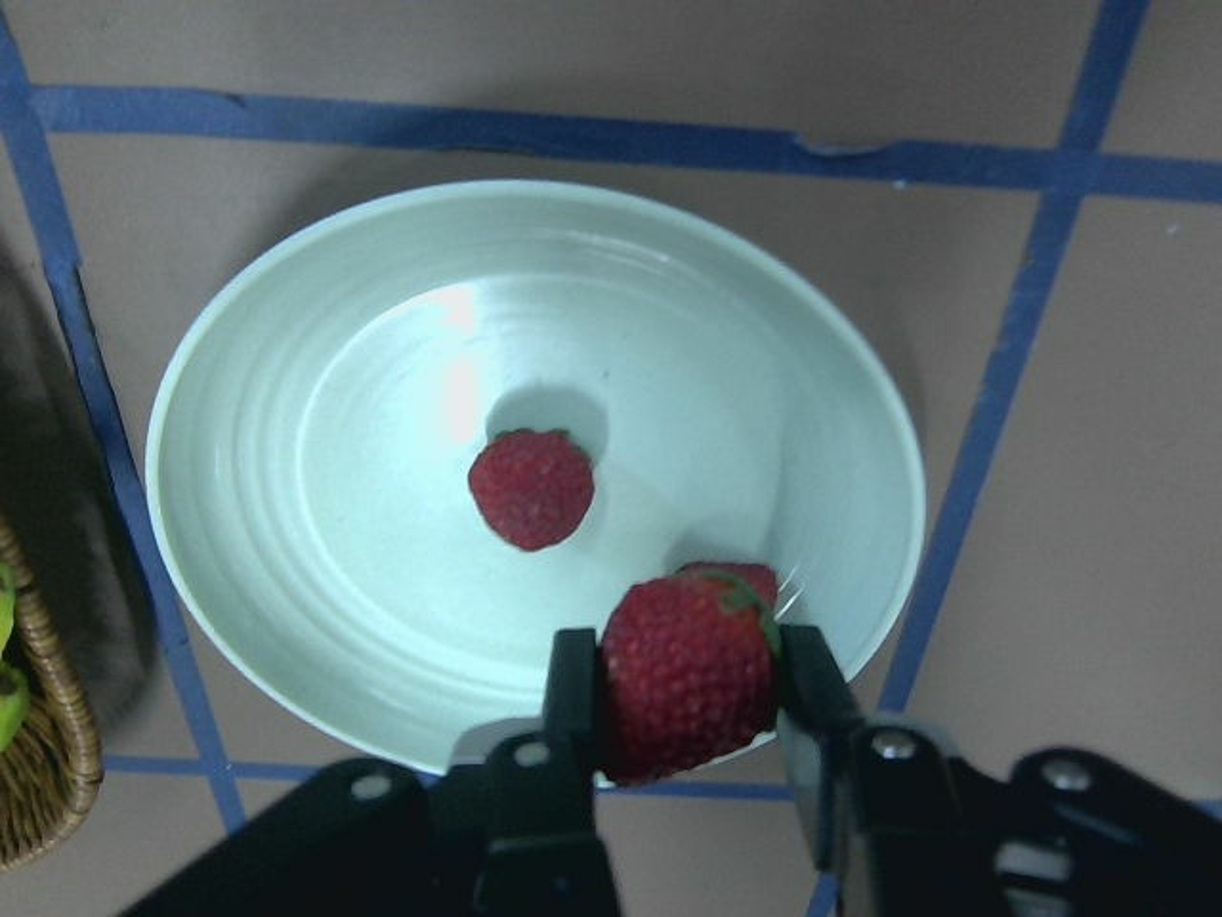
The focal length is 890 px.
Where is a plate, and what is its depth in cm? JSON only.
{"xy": [333, 396], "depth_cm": 22.4}
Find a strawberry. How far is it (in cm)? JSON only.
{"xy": [531, 478], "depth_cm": 21.4}
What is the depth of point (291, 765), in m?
0.323
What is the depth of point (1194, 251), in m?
0.211
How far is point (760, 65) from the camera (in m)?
0.188
